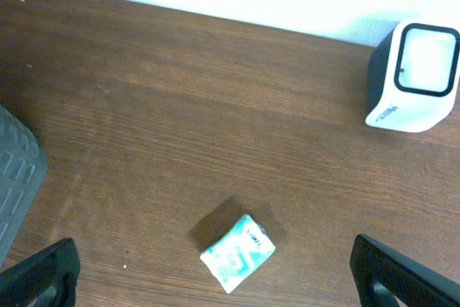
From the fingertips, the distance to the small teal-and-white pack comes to 238 millimetres.
